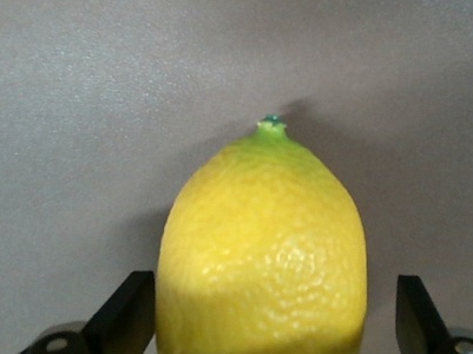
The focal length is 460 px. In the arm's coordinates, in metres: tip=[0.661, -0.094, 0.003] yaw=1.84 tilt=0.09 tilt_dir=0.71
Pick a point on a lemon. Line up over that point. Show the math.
Lemon: pixel (262, 275)
Where the gripper would land: (276, 291)
Offset right in the image ≈ 0.000 m
Offset up in the image ≈ 0.036 m
Image right, in the arm's axes = (cos(yaw), sin(yaw)) = (cos(1.84), sin(1.84)) = (-0.266, 0.964)
Image up, in the arm's axes = (-sin(yaw), cos(yaw)) = (-0.964, -0.266)
Move = offset right · image right + offset up · image up = 0.000 · (-0.266, 0.964) + 0.036 · (-0.964, -0.266) = (-0.035, -0.010) m
Goal = tip + move = (0.661, -0.094) + (-0.035, -0.010) = (0.626, -0.104) m
Distance to move = √((-0.035)² + (-0.010)²) = 0.036 m
Lined up before moving (within 0.02 m)? 0.036 ≥ 0.02, so no
